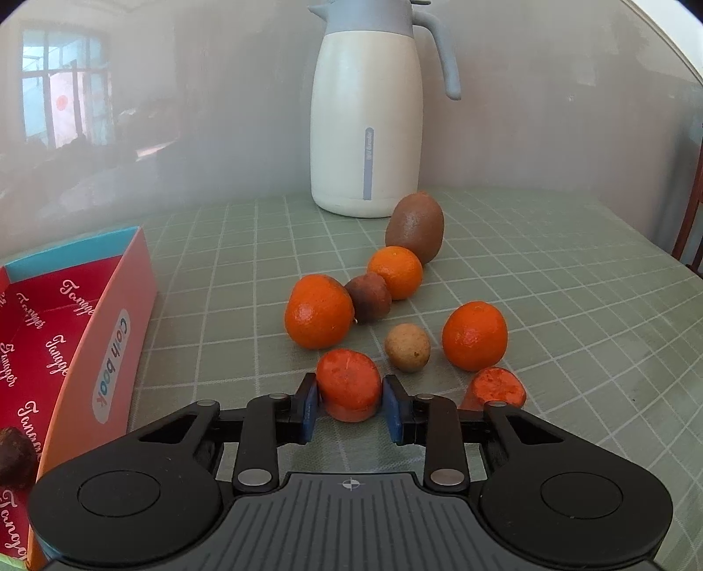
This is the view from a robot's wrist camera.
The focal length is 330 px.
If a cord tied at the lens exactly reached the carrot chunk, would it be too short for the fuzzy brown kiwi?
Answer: Yes.
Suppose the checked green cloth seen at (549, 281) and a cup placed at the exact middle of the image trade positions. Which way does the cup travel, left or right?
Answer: Right.
